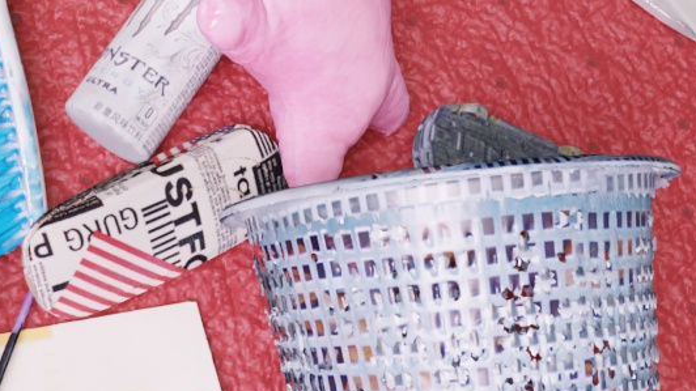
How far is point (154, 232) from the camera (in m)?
0.632
